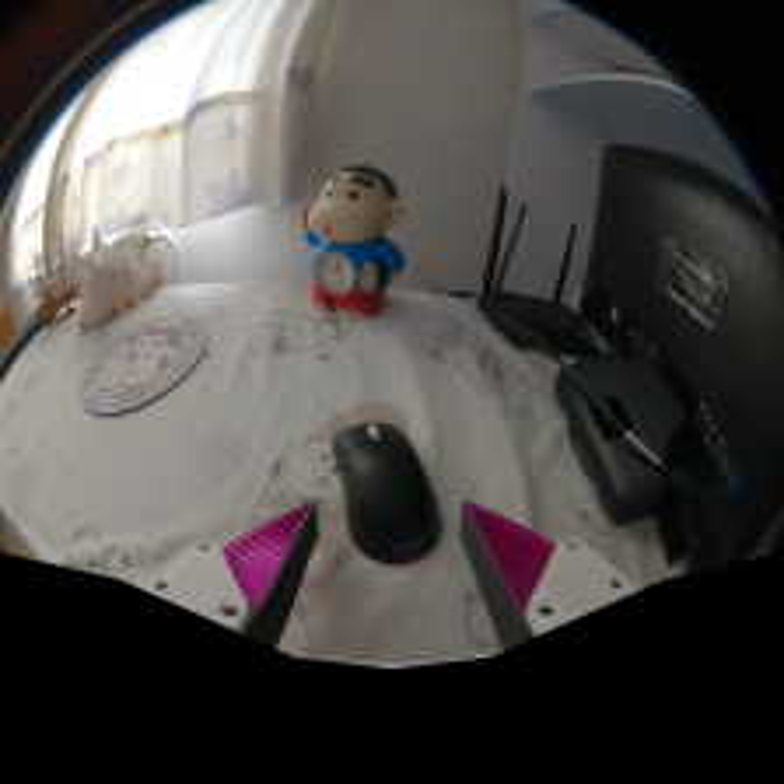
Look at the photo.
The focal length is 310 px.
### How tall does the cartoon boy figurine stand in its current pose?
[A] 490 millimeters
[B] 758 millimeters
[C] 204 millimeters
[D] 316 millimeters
C

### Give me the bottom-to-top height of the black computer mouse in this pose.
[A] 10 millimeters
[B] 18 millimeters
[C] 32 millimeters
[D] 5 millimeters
C

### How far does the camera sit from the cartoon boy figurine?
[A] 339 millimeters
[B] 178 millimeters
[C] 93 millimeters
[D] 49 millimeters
A

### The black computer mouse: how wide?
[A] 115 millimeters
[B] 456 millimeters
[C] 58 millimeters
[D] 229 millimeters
C

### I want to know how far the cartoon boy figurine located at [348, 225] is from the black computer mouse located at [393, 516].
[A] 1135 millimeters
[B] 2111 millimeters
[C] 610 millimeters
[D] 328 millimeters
D

